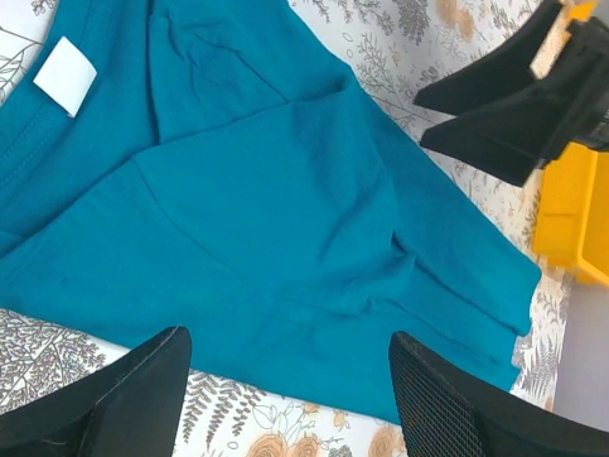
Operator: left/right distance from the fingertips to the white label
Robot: Left: 10.0cm
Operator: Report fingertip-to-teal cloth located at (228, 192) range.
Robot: Approximately 16.1cm
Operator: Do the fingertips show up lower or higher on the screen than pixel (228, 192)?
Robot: Lower
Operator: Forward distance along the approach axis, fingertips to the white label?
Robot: Approximately 12.7cm
